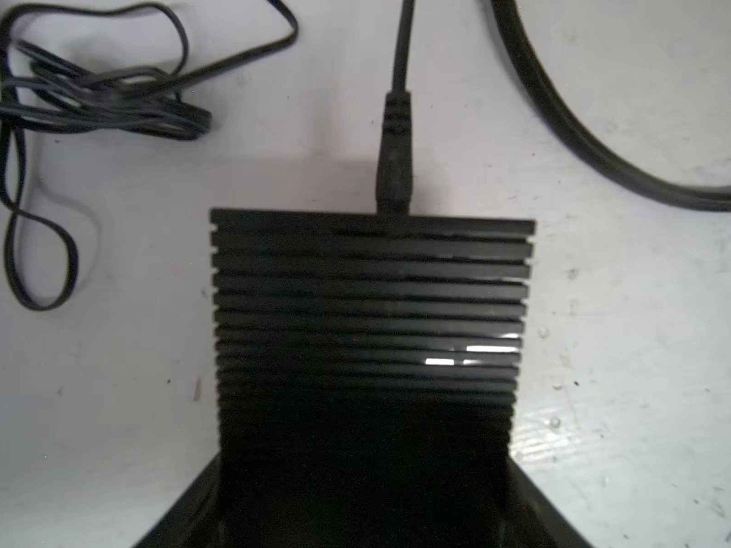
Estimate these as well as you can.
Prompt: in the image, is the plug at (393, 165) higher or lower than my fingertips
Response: higher

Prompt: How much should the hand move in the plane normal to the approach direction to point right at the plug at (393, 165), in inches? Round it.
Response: right: 0 / up: 3

